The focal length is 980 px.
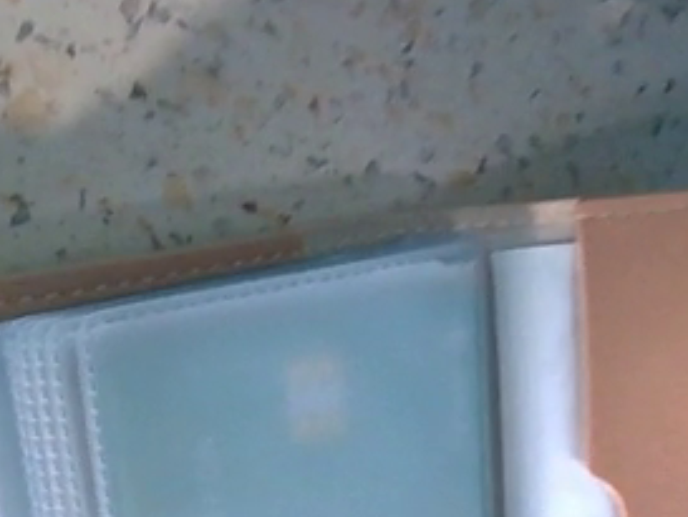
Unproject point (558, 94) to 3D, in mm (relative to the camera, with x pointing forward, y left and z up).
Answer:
(155, -33, 25)

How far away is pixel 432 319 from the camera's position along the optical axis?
0.13 metres

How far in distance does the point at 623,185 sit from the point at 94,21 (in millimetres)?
90

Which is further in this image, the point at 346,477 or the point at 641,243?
the point at 641,243

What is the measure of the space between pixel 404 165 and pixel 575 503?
57 mm

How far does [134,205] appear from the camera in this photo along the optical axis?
123 mm

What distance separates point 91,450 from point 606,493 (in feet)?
0.26

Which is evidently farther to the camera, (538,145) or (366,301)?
(538,145)

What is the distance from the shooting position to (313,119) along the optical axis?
135 mm

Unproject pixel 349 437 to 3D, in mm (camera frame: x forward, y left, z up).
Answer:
(123, -1, -23)

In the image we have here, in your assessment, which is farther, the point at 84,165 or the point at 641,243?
the point at 641,243

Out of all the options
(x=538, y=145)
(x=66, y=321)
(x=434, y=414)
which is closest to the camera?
(x=66, y=321)

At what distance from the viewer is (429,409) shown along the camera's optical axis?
12.8 cm

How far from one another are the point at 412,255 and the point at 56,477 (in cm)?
5.1

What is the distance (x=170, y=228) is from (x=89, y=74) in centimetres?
2.1

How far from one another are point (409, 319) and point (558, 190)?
1.77 inches

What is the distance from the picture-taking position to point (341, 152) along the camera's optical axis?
5.39 inches

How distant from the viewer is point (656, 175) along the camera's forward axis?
168mm

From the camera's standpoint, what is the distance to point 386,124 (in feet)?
0.46

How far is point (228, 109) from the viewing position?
128 mm

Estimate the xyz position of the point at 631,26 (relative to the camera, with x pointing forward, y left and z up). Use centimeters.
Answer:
(16.2, -4.6, 3.7)

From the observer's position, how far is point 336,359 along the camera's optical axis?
0.12 m

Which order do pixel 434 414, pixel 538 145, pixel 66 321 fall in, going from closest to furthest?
pixel 66 321
pixel 434 414
pixel 538 145
